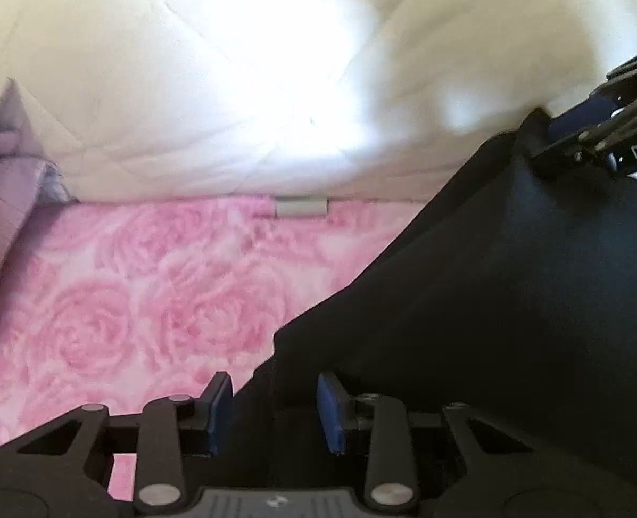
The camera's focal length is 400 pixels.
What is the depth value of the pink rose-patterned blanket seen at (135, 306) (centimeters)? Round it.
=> 30 centimeters
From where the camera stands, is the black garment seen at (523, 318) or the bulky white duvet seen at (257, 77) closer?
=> the black garment
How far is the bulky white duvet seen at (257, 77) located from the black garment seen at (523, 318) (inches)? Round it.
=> 9 inches
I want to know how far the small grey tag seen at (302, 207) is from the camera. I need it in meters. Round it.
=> 0.32 meters
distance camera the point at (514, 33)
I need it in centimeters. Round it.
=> 20 centimeters
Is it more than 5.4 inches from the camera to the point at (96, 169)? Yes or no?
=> yes
